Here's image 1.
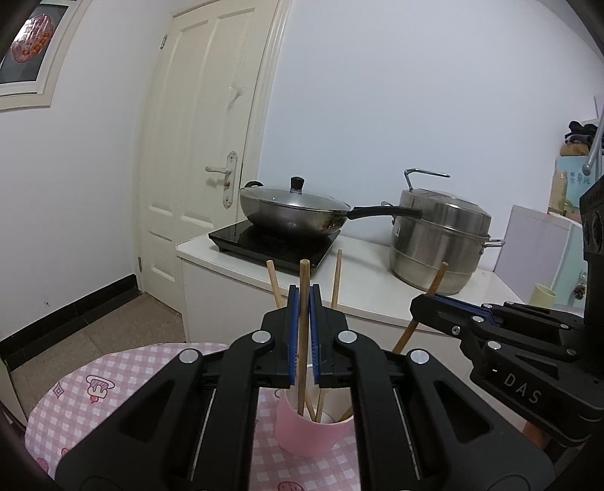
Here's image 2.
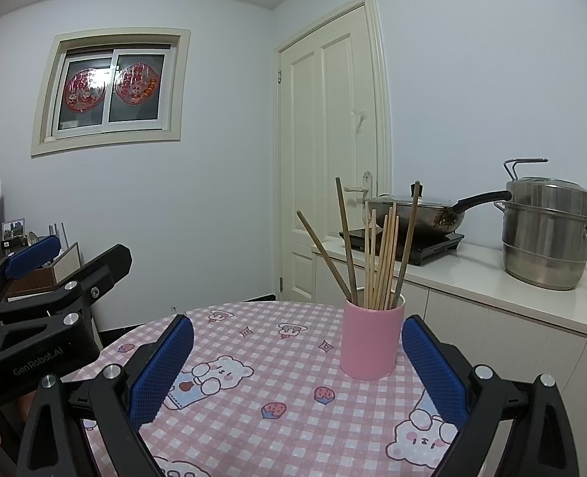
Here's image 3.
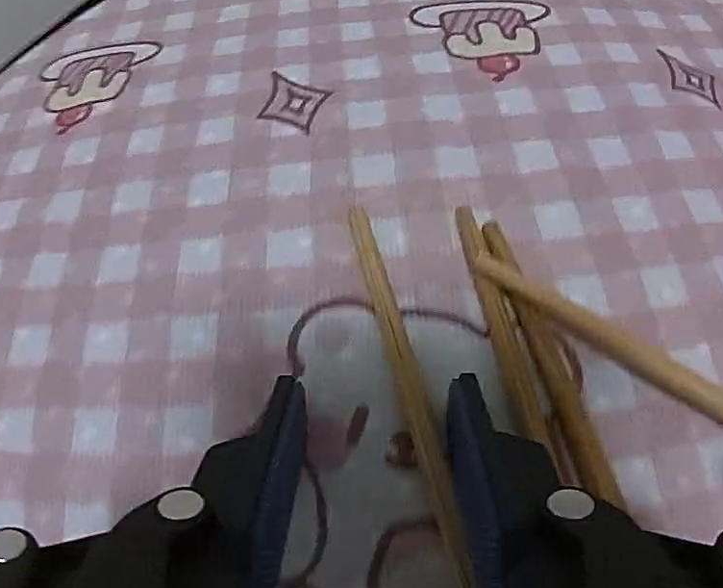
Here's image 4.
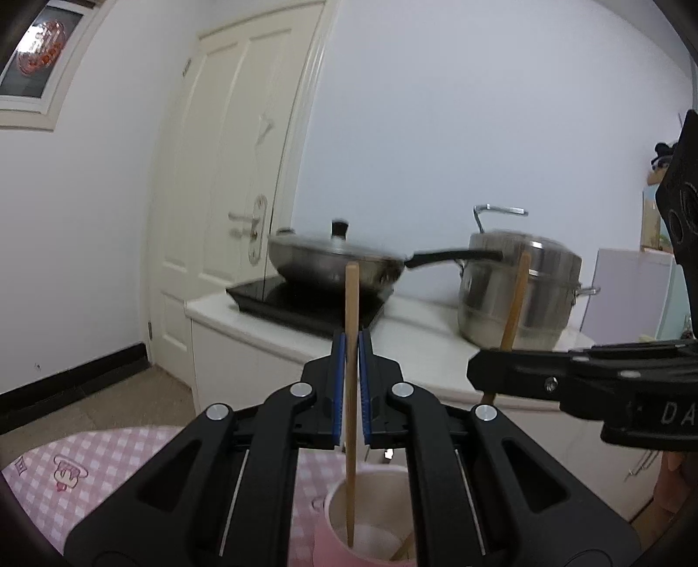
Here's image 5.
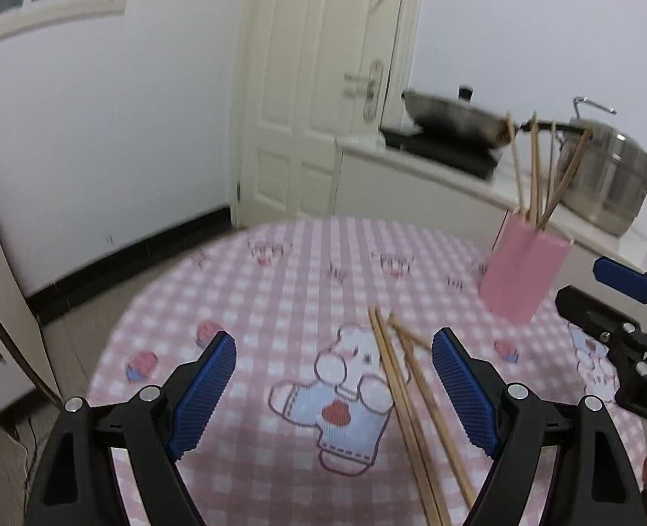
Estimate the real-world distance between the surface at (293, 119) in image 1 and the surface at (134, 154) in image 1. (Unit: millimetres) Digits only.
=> 1092
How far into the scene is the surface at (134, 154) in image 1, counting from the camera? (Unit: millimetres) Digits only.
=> 1148
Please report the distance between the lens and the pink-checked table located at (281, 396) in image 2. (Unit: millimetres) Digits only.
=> 282
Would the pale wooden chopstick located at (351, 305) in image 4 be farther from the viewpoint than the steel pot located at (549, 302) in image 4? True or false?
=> False
